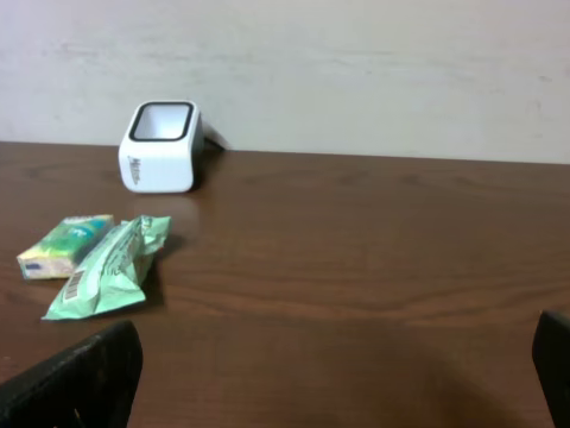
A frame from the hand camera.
Q1. I need to center on the green packet at (102, 285). Shift left or right?
A1. left

Q2. what's the forward distance to the green packet at (102, 285) from the fingertips along the tool axis
Measure in centimetres. Just the number.
A2. 17.4

